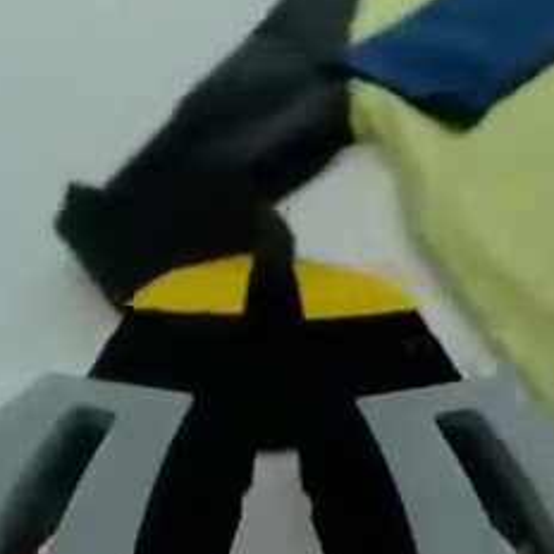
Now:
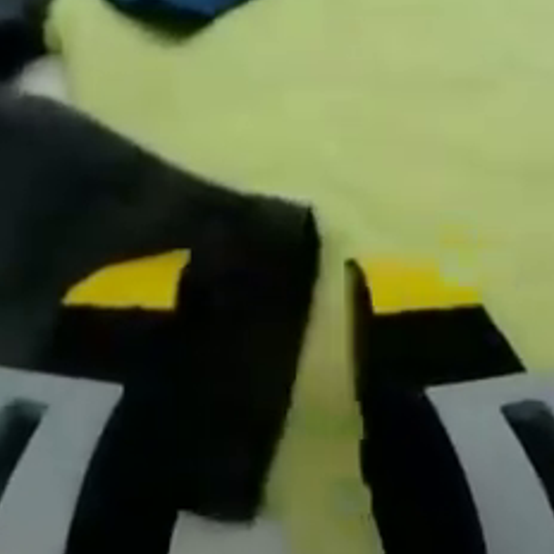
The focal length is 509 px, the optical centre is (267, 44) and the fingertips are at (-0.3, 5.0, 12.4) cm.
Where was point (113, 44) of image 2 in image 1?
[424, 137]
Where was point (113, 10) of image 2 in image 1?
[409, 106]
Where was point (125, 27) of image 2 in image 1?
[423, 121]
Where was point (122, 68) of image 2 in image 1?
[439, 160]
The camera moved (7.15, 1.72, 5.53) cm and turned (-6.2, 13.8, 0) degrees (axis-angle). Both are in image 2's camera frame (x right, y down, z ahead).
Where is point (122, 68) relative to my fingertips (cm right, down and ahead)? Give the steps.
Same point in image 1: (439, 160)
Lens distortion: too large to triangulate
Depth ≈ 17.4 cm
Right of the camera = (x - centre x) * depth / focal length = (122 - 267) * 17.4 / 509 = -5.0 cm
Down from the camera = (y - centre y) * depth / focal length = (68 - 44) * 17.4 / 509 = 0.8 cm
Offset = (right, down, depth) - fingertips = (-5.0, 0.8, 17.4) - (-0.3, 5.0, 12.4) = (-4.7, -4.2, 5.0) cm
Would the fingertips close on that exact spot? no
